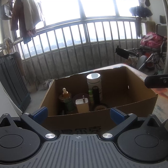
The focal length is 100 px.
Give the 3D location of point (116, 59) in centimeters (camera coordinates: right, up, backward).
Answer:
(66.7, 49.7, -182.1)

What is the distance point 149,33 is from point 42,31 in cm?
187.2

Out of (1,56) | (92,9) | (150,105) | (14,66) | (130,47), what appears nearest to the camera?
(150,105)

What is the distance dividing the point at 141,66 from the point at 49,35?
1.703 metres

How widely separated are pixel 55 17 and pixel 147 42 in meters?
1.663

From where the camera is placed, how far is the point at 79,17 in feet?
4.826

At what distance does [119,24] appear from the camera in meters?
1.490

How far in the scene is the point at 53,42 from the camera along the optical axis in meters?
1.737

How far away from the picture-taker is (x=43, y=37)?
167.0cm

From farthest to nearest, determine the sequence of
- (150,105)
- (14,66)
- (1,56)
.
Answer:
(14,66) > (1,56) > (150,105)

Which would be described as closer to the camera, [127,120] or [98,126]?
[127,120]

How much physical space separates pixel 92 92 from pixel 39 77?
1.963 meters

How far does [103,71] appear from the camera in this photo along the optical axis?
38.7 centimetres

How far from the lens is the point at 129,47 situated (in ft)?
5.594

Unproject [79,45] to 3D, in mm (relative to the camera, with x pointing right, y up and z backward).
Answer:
(-85, 743, -1733)

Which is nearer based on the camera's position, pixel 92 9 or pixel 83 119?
pixel 83 119

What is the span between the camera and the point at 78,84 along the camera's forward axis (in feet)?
1.352

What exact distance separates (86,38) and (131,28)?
0.965m

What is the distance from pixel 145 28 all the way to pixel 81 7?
53.15 inches

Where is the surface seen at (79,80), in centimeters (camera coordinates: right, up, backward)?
(-1.8, 1.6, -40.3)

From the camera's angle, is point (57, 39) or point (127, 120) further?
point (57, 39)

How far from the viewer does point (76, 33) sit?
1623 mm

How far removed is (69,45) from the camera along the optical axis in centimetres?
175.7
